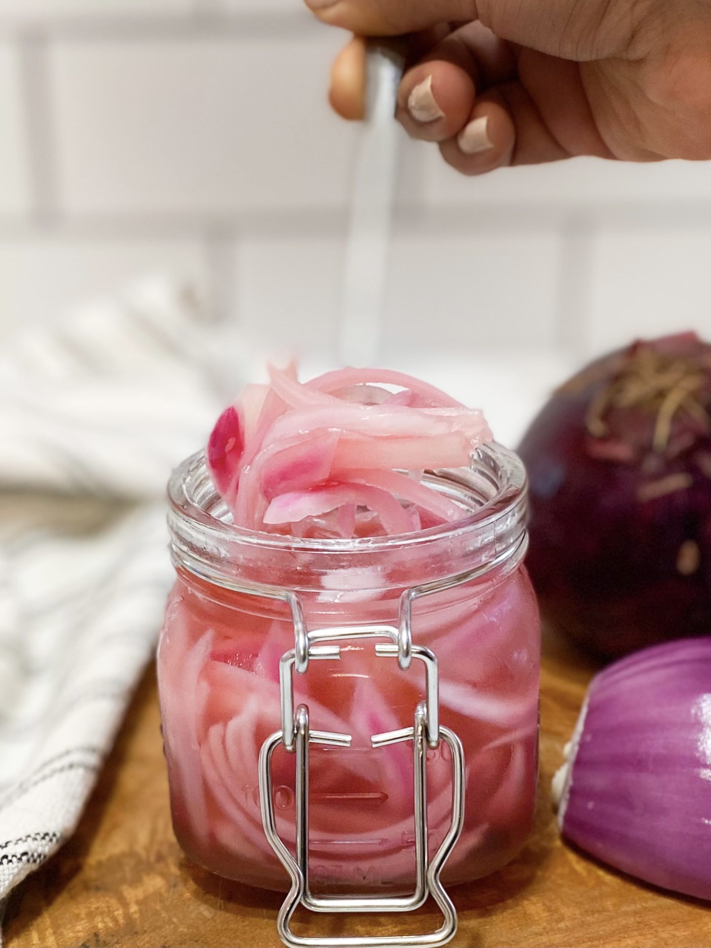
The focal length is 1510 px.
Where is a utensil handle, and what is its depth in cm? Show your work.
Location: (383, 76)
Opposite edges: (377, 120), (388, 37)
Apparent size = √((388 − 377)² + (120 − 37)²) = 84 px
Actual size ≈ 2.7 cm
Depth = focal length × actual size ÷ apparent size = 1510 × 2.7 ÷ 84 = 48.5 cm
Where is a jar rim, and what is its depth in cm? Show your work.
Location: (478, 519)
Opposite edges: (171, 516), (526, 498)
Apparent size = √((526 − 171)² + (516 − 498)²) = 355 px
Actual size ≈ 9.1 cm
Depth = focal length × actual size ÷ apparent size = 1510 × 9.1 ÷ 355 = 38.7 cm
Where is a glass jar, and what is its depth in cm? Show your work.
Location: (352, 687)
Opposite edges: (177, 835), (522, 535)
Apparent size = √((522 − 177)² + (835 − 535)²) = 457 px
Actual size ≈ 11.4 cm
Depth = focal length × actual size ÷ apparent size = 1510 × 11.4 ÷ 457 = 37.7 cm
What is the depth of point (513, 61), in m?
0.513
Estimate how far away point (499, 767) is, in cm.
38.3
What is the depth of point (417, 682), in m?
0.368
